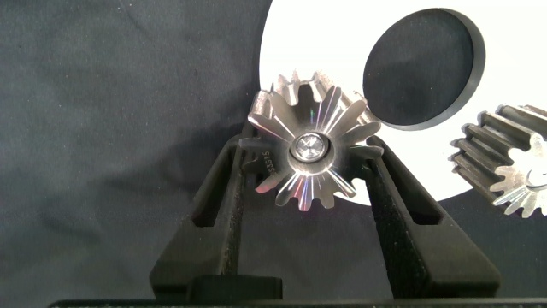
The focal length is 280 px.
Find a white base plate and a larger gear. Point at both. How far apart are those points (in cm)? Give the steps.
White base plate: pixel (359, 51), depth ≈ 11.4 cm
Larger gear: pixel (312, 153), depth ≈ 10.2 cm
Difference in the image plane ≈ 4.7 cm
Depth difference = 11.4 - 10.2 = 1.2 cm
Straight-line distance = √(difference in the image plane² + depth difference²) = √(4.7² + 1.2²) = 4.9 cm
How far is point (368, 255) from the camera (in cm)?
17.1
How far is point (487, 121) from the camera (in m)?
0.121
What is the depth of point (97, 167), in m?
0.142
